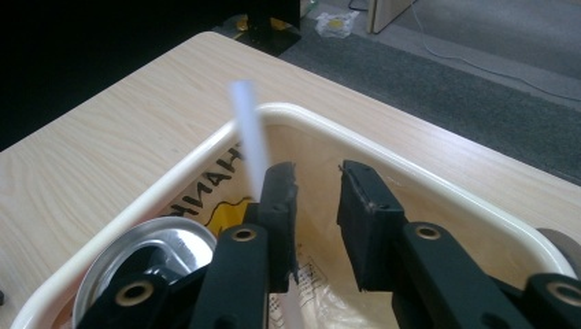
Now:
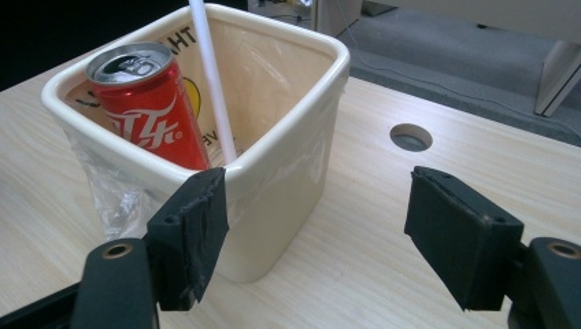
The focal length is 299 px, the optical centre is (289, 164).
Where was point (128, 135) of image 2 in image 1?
out of view
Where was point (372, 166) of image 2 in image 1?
hidden
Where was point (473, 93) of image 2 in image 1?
[566, 92]
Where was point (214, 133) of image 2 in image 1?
hidden
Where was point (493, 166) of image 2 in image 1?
out of view
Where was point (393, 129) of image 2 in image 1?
hidden
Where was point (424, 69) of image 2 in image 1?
[502, 59]
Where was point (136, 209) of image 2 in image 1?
out of view
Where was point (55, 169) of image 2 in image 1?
hidden
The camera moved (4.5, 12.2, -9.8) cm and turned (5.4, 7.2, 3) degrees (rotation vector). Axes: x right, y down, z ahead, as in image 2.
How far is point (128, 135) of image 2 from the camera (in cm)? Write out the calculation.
Match in image 1: out of view, so can't triangulate
Depth ≈ 20.3 cm
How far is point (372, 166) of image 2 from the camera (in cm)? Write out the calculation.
Match in image 1: hidden, so can't triangulate
Depth ≈ 32.9 cm
